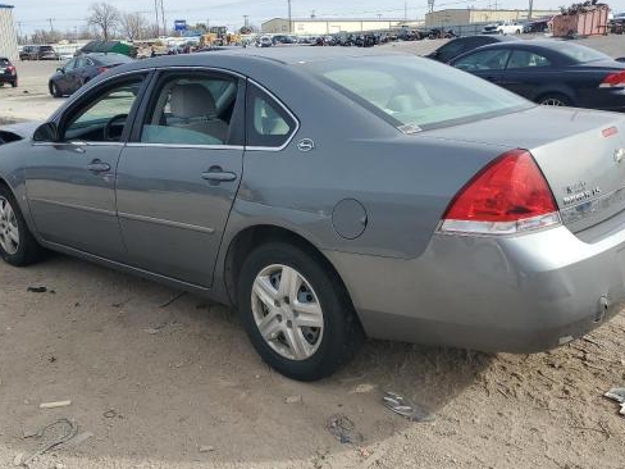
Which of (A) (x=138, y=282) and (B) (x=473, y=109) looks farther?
(A) (x=138, y=282)

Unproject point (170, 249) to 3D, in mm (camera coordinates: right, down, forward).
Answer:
(-805, 83, 3738)

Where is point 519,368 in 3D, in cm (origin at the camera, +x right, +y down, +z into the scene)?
(104, 67, 340)

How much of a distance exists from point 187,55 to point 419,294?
214 cm

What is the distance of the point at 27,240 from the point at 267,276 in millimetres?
2625

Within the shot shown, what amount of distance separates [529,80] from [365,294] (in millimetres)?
8278

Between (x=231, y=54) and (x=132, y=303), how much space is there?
1.84m

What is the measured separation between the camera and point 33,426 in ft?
10.2

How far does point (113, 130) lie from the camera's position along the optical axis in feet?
14.1

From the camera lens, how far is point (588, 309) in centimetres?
269

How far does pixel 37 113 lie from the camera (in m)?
16.4

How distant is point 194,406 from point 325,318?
0.79m

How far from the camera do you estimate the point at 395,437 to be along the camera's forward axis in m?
2.91

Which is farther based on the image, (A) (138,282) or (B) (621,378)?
(A) (138,282)

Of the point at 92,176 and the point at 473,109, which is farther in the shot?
the point at 92,176

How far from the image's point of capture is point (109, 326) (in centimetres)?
413

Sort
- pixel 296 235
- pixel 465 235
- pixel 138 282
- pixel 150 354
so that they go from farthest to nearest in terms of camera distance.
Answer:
pixel 138 282 → pixel 150 354 → pixel 296 235 → pixel 465 235

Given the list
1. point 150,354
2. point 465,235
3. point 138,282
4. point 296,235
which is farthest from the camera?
point 138,282

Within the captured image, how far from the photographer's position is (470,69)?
11.2 m

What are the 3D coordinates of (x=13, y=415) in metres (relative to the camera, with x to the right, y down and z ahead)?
(-1.45, 0.88, 3.19)

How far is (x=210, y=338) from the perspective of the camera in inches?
154

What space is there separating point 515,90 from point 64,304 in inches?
315

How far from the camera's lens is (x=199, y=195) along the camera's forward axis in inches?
136
